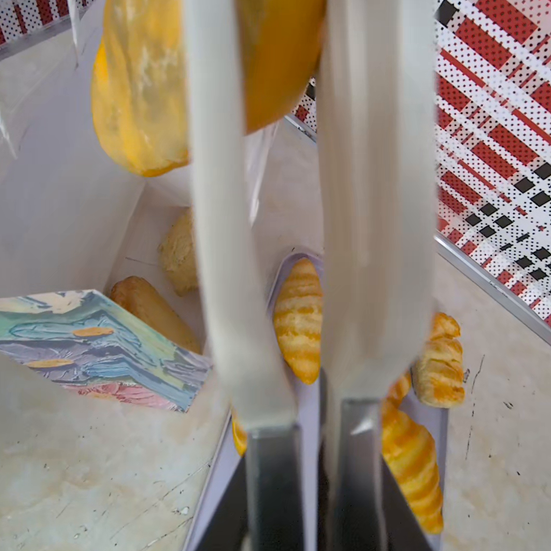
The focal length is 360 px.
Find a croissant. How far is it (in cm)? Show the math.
Pixel: (300, 298)
Edge pixels: (296, 375), (299, 260)
Size in the image = sqrt((299 - 296)^2 + (375 - 260)^2) = 115 px
Physical size ≈ 12.9 cm
Distance = focal length * physical size / size in the image = 360 * 12.9 / 115 = 40.4 cm
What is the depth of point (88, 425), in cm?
34.3
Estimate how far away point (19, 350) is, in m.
0.188
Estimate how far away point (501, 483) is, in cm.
46.5
